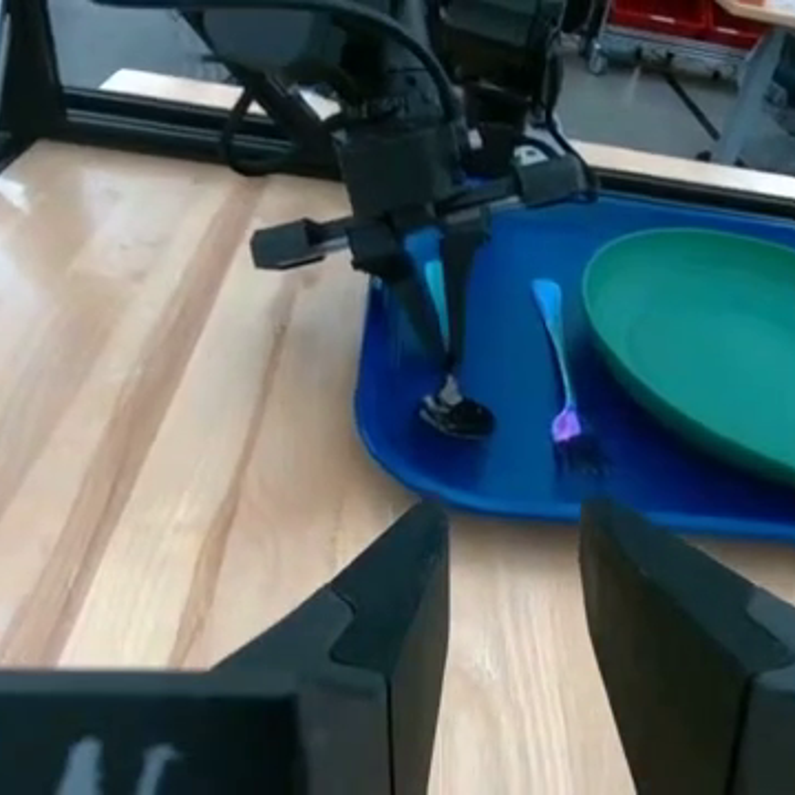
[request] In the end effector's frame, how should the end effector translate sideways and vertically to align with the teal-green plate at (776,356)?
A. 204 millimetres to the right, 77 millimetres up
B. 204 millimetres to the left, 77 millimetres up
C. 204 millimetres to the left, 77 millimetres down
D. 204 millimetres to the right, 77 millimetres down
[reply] D
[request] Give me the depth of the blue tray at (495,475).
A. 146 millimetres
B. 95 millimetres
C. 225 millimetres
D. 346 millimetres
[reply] D
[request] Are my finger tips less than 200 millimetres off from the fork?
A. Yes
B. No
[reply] B
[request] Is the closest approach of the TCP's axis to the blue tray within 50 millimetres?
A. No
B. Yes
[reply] A
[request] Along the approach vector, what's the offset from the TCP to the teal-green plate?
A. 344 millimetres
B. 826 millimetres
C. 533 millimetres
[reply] A
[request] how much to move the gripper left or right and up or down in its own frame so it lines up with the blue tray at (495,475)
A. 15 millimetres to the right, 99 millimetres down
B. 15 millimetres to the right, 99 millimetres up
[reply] A
